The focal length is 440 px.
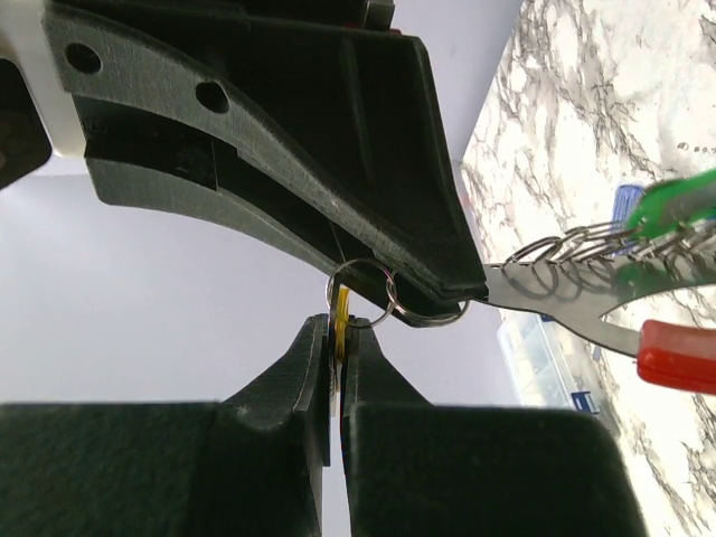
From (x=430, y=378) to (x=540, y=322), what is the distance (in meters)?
0.225

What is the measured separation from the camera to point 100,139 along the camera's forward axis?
13.5cm

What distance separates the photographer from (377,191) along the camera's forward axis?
0.117 metres

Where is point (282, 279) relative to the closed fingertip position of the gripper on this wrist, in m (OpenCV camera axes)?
(-0.133, -0.010, 0.628)

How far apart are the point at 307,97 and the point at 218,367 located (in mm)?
635

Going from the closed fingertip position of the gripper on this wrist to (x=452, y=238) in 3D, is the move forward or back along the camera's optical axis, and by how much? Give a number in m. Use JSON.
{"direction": "back", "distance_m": 0.036}

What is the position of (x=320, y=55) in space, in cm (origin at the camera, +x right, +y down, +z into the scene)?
(-1.2, -6.2, 12.4)

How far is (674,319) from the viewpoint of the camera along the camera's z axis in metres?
0.395

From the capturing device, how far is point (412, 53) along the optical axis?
0.429ft

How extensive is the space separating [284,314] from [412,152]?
2.108 ft

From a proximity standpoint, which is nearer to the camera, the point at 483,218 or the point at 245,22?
the point at 245,22

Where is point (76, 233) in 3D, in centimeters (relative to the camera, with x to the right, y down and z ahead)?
(-52.1, -7.4, 79.3)

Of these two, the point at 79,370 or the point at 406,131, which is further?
the point at 79,370

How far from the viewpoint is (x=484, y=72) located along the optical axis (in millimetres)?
750

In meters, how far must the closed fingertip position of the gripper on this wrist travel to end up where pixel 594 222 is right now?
0.451

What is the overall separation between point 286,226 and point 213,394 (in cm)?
61.4

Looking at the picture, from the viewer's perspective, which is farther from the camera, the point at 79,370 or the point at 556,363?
the point at 79,370

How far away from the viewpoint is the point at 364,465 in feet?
0.104

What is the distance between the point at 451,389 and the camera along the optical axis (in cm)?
70.8

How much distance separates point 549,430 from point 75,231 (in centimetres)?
93.8

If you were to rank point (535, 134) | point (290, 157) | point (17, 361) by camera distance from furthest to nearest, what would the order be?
1. point (17, 361)
2. point (535, 134)
3. point (290, 157)

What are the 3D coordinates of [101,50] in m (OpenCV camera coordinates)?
(-0.064, -0.055, 0.107)

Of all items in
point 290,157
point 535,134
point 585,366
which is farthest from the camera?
point 535,134

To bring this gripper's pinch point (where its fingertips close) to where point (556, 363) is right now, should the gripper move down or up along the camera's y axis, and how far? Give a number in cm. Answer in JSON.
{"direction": "down", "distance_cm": 9.1}

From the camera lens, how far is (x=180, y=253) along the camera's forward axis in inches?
30.94

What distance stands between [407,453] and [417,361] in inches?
27.98

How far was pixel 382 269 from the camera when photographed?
12.2 cm
